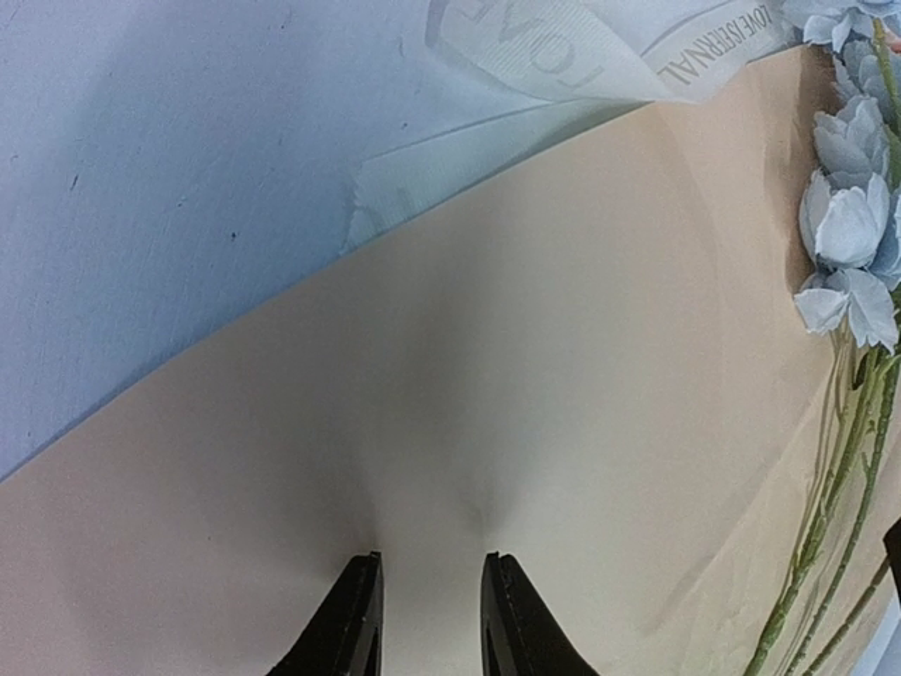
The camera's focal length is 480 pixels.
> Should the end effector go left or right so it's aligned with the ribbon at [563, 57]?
Right for the ribbon at [563, 57].
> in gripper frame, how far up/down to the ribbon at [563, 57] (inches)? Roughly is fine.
You'd move 4 in up.
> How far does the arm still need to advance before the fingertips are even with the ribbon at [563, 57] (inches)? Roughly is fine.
2 in more.
